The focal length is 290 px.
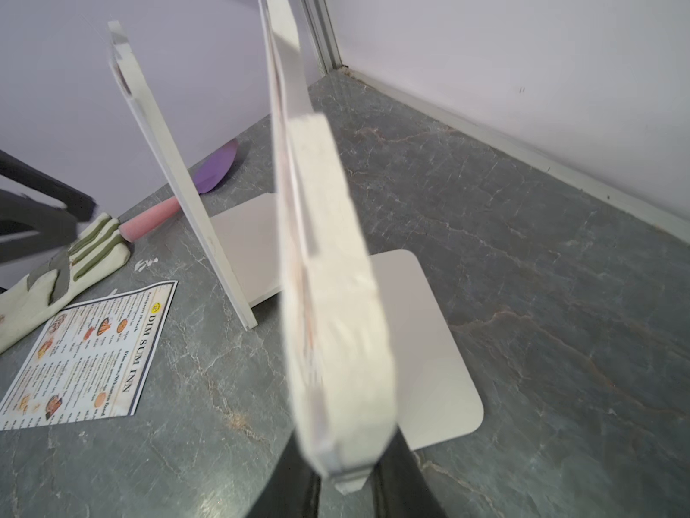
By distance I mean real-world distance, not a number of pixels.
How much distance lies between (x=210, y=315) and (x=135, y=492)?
144 millimetres

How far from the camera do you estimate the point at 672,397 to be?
0.177 m

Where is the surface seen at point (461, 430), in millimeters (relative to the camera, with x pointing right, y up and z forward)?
(78, -107, 198)

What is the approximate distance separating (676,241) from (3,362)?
72.2cm

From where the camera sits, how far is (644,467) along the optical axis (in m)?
0.166

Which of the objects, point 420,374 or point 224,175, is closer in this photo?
point 420,374

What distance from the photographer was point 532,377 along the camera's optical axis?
0.203m

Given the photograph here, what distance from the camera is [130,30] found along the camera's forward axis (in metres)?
0.403

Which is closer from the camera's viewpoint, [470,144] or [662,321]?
[662,321]

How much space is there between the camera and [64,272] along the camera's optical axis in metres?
0.431

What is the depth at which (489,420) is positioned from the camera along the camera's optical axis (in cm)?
19.7

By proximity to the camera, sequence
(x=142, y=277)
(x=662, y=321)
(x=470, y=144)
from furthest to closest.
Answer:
(x=142, y=277), (x=470, y=144), (x=662, y=321)

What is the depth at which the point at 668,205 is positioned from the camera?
0.736ft

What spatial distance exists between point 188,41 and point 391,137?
35.4cm

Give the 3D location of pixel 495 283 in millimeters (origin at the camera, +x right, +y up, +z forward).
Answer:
(125, -19, 243)

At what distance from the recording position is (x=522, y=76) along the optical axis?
26.7 centimetres

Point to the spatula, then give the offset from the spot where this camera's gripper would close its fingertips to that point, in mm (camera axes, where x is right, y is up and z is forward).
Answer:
(217,166), offset (-201, 186, 358)

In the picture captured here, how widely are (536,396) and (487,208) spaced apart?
0.158m
